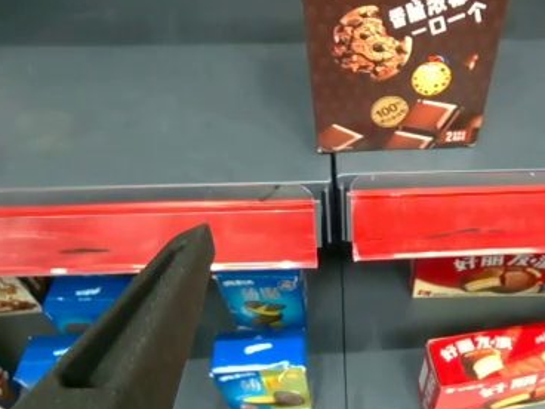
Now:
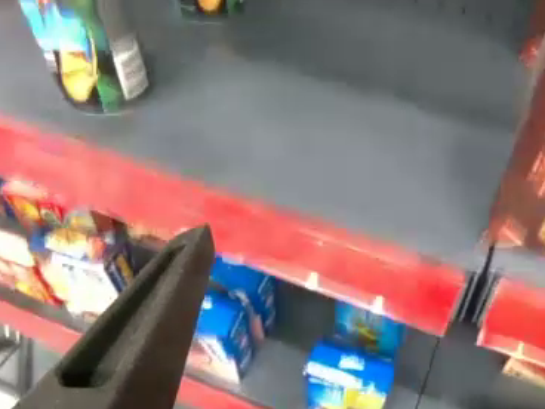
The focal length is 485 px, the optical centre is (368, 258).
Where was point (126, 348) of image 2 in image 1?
on the gripper
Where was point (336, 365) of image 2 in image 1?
[243, 354]
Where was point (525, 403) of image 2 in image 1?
[442, 318]
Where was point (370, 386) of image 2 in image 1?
[284, 361]
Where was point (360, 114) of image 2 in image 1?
[145, 65]
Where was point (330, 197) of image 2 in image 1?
[135, 160]
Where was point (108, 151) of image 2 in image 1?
out of view
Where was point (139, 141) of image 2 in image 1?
out of view
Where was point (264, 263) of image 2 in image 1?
[86, 263]
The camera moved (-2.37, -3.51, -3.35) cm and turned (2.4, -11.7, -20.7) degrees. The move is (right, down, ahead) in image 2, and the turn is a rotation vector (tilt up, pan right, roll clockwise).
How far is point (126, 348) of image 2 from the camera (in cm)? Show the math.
Match in image 1: it moves with the camera, so can't triangulate
Depth ≈ 8.7 cm
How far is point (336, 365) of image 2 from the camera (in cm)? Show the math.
Match in image 1: (243, 354)
Lens distortion: small
Without the rotation = (243, 354) rotated by (-2.4, 11.7, 20.7) degrees = (314, 339)
Parallax in y = 339 - 365 = -26 px
Pixels from centre = 339 - 258 = 81 px
Depth = (focal length × move down - pixels from centre × move ahead) / parallax = (485 × (-3.51) - 81 × (-3.35)) / (-26) = (-1702.35 - (-271.35)) / (-26) = -1431 / (-26) = 55.0 cm
